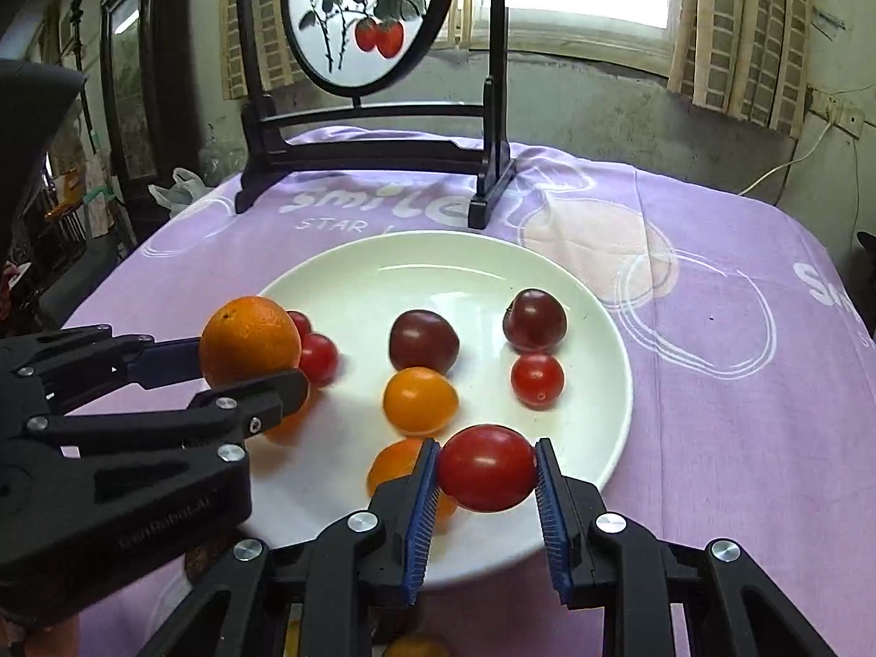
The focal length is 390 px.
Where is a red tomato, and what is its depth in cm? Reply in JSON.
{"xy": [486, 467], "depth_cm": 10.5}
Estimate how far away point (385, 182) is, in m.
0.439
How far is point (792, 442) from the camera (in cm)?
19.6
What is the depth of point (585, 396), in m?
0.218
